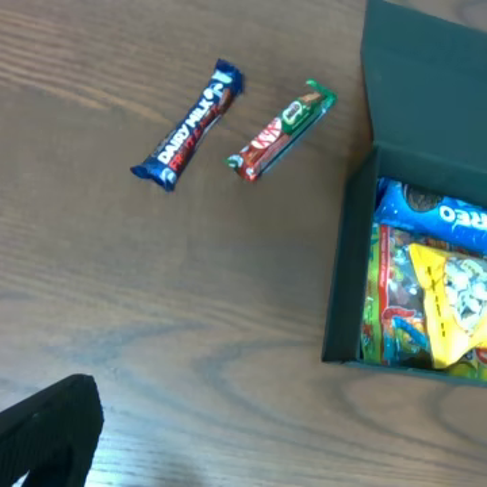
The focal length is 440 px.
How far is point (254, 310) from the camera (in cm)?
39.2
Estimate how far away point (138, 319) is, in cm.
37.0
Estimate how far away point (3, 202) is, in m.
0.371
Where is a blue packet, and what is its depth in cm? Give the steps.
Location: (425, 214)
Endpoints: (453, 243), (466, 203)
Size in pixels = √((466 − 453)² + (243 − 203)²) = 42 px
True size ≈ 4.0 cm
Depth = focal length × true size ÷ size in pixels = 440 × 4.0 ÷ 42 = 41.9 cm
